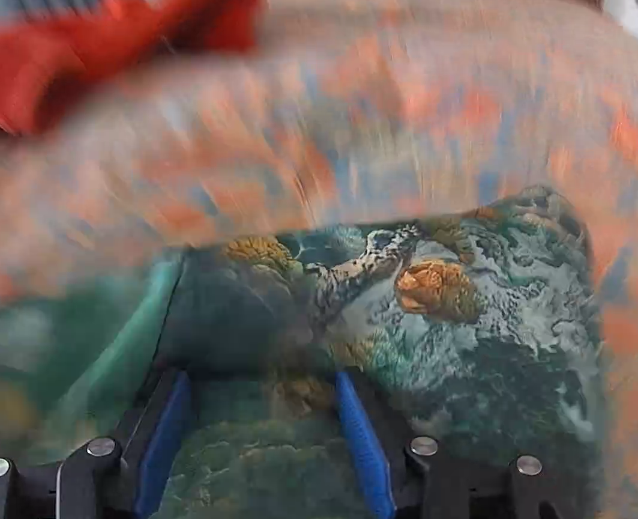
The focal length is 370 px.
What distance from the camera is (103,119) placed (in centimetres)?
26.1

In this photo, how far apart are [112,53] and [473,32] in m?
0.42

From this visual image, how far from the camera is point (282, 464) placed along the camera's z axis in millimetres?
99

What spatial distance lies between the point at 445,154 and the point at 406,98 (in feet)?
0.24

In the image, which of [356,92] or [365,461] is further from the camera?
[356,92]

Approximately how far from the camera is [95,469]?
5.5 centimetres

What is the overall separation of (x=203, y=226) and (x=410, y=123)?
160 mm

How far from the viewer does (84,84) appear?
0.33m

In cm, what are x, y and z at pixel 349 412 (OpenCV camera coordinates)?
(0.9, 4.2, 9.6)

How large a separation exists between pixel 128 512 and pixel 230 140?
0.738ft

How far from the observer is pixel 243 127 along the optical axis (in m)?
0.24

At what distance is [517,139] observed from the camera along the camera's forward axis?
0.749 ft

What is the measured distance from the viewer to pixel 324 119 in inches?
9.81

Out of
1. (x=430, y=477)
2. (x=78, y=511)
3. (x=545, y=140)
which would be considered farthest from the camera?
(x=545, y=140)

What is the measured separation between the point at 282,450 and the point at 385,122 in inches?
8.66

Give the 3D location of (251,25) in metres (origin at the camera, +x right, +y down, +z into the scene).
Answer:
(-0.074, -0.299, 0.396)

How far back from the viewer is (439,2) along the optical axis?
50.9cm

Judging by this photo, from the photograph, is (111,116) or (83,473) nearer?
(83,473)

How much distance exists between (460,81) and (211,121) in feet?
0.67

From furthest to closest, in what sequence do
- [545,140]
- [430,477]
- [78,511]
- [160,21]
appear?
[160,21] > [545,140] > [430,477] > [78,511]

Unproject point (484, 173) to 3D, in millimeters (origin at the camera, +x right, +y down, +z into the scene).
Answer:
(105, -54, 211)

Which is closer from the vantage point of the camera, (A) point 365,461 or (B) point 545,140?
(A) point 365,461

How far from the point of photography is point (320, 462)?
3.98 inches
